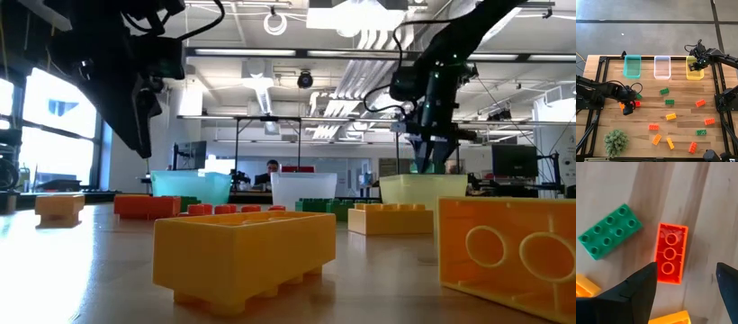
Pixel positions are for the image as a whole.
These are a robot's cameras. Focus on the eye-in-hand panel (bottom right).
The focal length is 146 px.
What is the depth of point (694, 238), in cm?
18.5
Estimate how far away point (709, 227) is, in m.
0.187
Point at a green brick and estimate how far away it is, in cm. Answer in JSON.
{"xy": [609, 231], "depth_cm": 15.4}
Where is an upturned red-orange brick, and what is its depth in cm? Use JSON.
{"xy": [670, 253], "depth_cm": 16.1}
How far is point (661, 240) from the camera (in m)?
0.161
